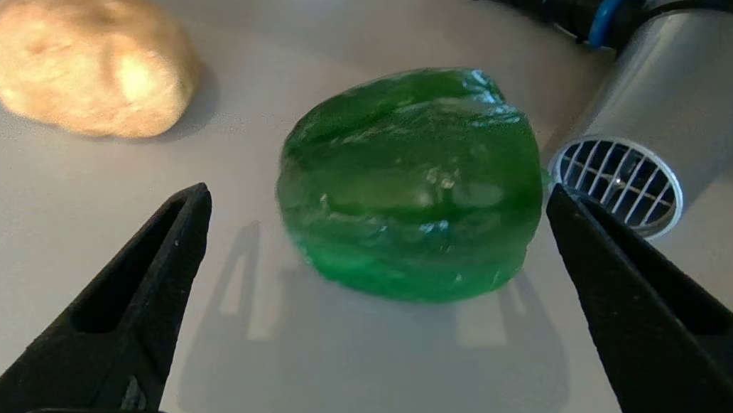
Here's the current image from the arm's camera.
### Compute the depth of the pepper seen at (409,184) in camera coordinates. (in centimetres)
Depth: 12.6 cm.

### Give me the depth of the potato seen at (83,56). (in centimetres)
Depth: 16.7 cm.

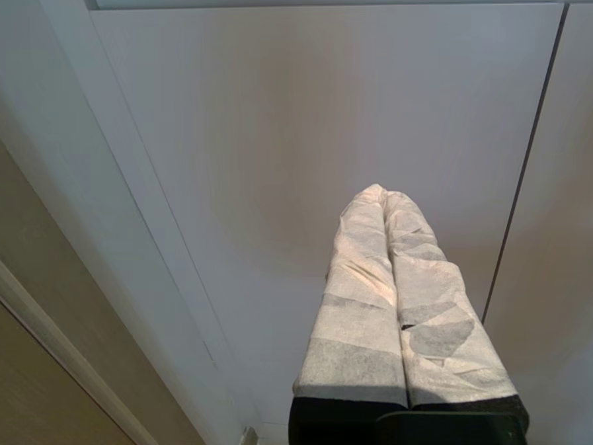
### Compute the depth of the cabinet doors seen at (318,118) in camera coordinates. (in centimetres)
Depth: 45.5 cm.

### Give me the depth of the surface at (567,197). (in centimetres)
Depth: 44.5 cm.

